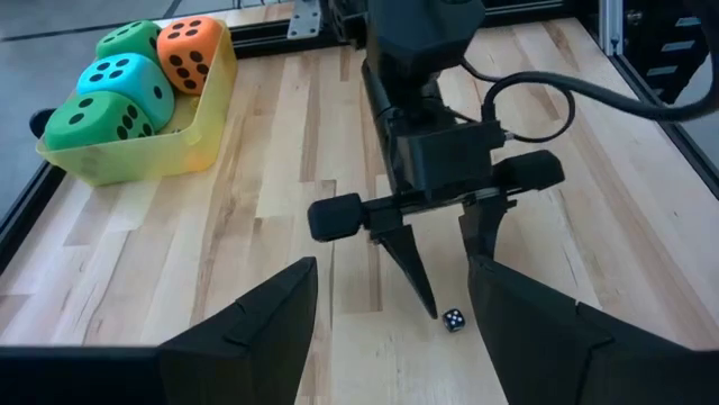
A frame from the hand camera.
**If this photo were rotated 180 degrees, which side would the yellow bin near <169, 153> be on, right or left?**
Right

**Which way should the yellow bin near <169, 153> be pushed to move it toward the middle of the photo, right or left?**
Right

